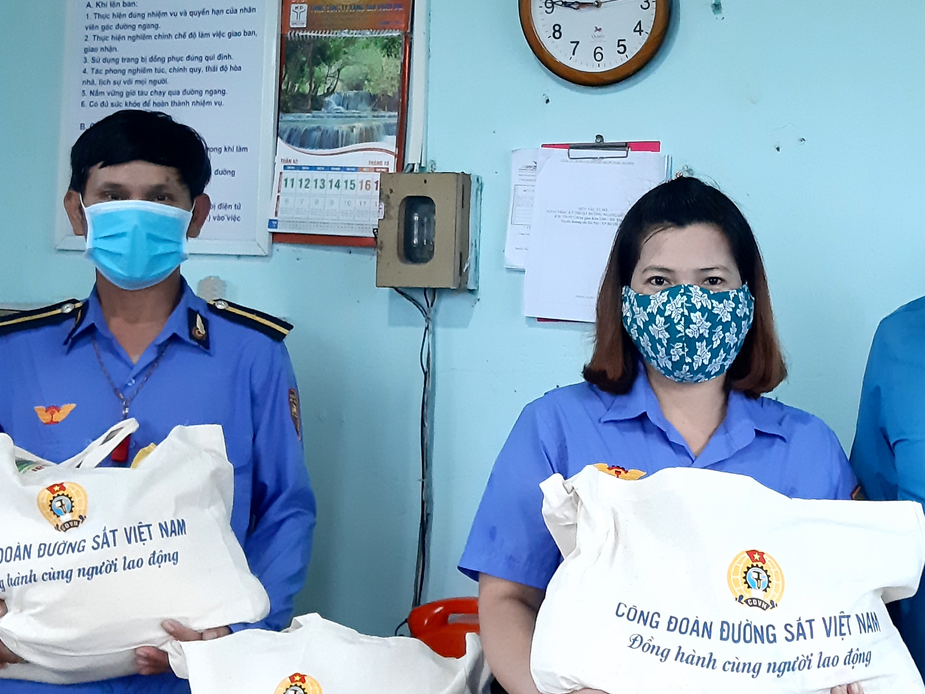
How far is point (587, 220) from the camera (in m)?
2.71
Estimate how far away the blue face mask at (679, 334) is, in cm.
181.0
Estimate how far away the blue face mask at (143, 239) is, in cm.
201.0
